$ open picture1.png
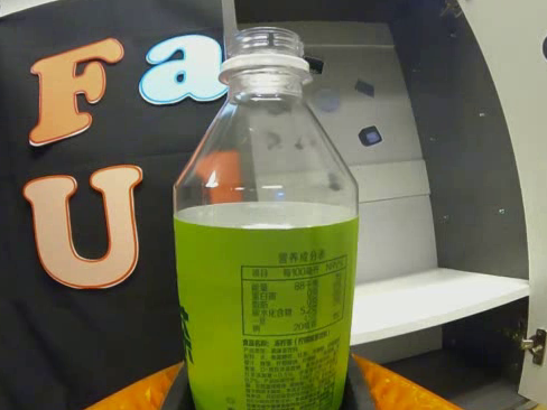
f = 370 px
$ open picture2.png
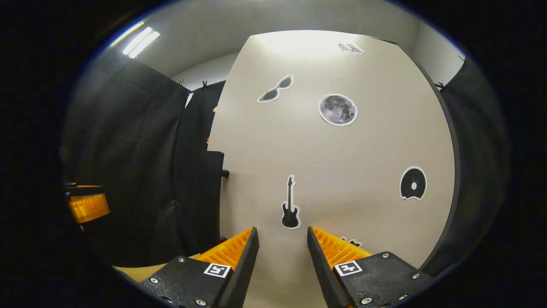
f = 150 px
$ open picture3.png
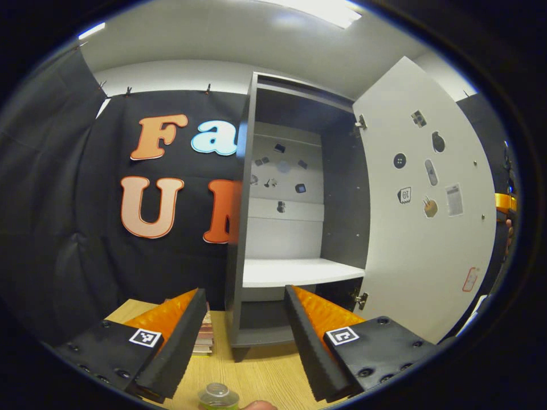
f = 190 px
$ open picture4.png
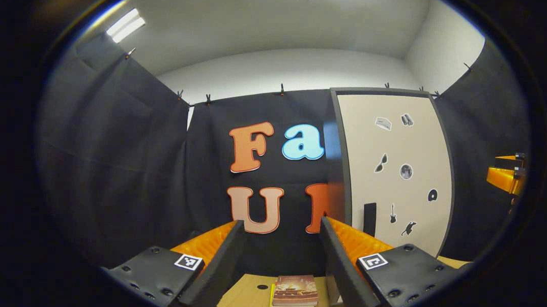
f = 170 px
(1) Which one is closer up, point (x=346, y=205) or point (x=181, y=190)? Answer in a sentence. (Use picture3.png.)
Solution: I'd say point (x=346, y=205).
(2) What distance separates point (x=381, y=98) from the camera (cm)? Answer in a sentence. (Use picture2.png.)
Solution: I'd estimate 12cm.
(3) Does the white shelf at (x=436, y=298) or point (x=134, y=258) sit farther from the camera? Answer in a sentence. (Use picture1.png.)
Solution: That would be point (x=134, y=258).
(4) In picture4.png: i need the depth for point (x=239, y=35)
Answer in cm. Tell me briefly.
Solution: 167cm.
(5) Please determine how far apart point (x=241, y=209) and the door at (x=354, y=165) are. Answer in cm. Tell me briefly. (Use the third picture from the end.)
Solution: 12cm
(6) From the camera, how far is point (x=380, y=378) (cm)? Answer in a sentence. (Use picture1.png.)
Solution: Its depth is about 12cm.
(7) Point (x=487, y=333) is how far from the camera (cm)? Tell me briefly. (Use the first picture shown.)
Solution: Estimated at 47cm.
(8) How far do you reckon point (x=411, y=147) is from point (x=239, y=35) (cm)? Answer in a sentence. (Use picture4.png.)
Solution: That's roughly 246cm.
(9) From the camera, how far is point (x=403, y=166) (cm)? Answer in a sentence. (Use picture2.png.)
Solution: I'd estimate 10cm.
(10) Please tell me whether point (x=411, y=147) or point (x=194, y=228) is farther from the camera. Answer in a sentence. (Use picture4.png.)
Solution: The farther one is point (x=194, y=228).
